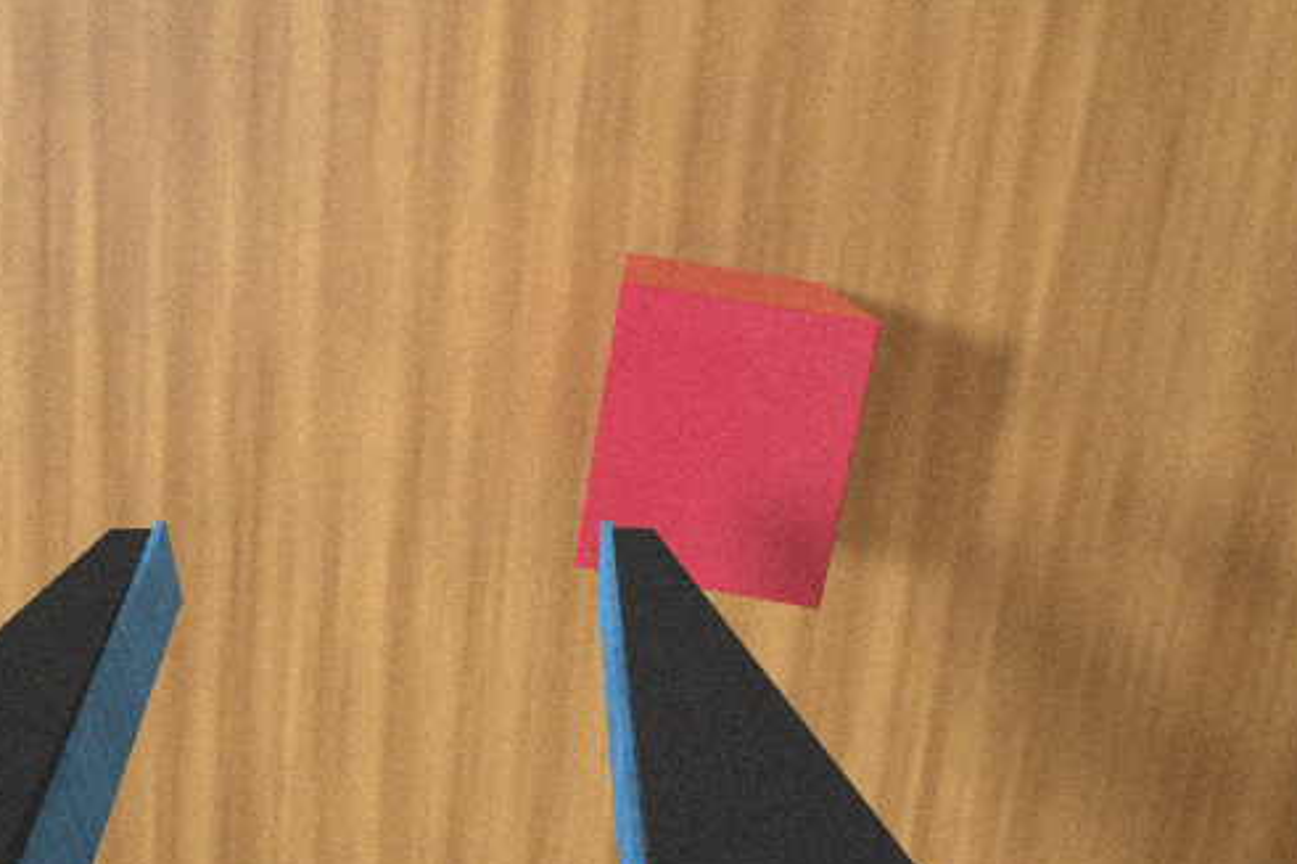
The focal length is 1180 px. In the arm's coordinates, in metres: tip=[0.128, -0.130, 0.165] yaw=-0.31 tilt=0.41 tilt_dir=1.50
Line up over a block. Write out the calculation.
Block: pixel (730, 424)
Going straight down, the gripper lands at: (542, 321)
Offset right in the image ≈ 0.032 m
Offset up in the image ≈ -0.007 m
Image right, in the arm's axes = (cos(yaw), sin(yaw)) = (cos(-0.31), sin(-0.31)) = (0.952, -0.305)
Image up, in the arm's axes = (-sin(yaw), cos(yaw)) = (0.305, 0.952)
Move = offset right × image right + offset up × image up = 0.032 × (0.952, -0.305) + (-0.007) × (0.305, 0.952) = (0.028, -0.016) m
Goal = tip + move = (0.128, -0.130) + (0.028, -0.016) = (0.156, -0.146) m
Distance to move = √(0.028² + (-0.016)²) = 0.032 m
Lined up before moving (within 0.02 m)? 0.032 ≥ 0.02, so no
